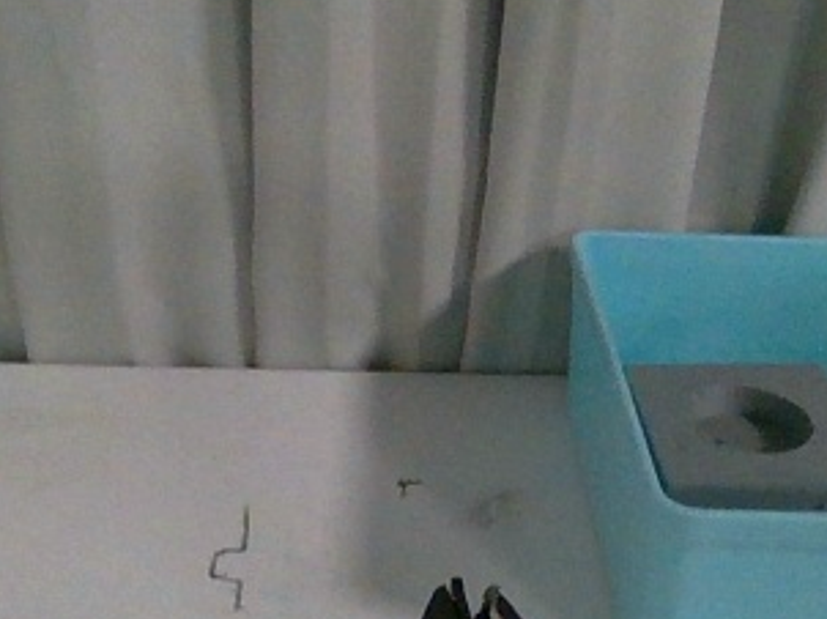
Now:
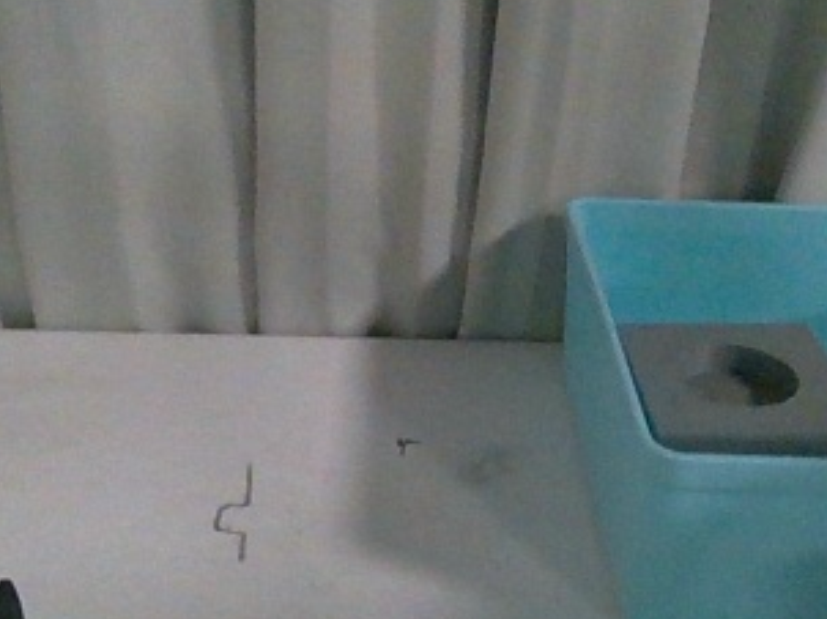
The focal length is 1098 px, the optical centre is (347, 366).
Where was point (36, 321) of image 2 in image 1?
[29, 355]
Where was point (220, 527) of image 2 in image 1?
[215, 574]
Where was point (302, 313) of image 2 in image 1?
[301, 346]
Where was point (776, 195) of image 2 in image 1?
[787, 226]
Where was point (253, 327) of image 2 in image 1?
[251, 360]
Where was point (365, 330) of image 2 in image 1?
[366, 363]
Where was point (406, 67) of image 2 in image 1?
[407, 94]
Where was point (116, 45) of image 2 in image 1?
[108, 73]
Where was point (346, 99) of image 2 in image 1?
[345, 128]
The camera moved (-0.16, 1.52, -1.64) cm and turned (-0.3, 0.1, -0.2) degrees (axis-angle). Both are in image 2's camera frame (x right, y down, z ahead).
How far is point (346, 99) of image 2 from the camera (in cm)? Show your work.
In image 1: (345, 128)
Lens distortion: small
Corrected for the turn = (345, 128) rotated by (0.3, -0.1, 0.2) degrees = (344, 122)
Disparity in y = 122 - 99 = 23 px
Pixels from centre = 122 - 366 = -244 px
Depth = (focal length * move down - pixels from centre * move ahead) / disparity = (1098 * 1.52 - (-244) * (-1.64)) / 23 = (1668.96 - 400.16) / 23 = 1268.8 / 23 = 55.2 cm
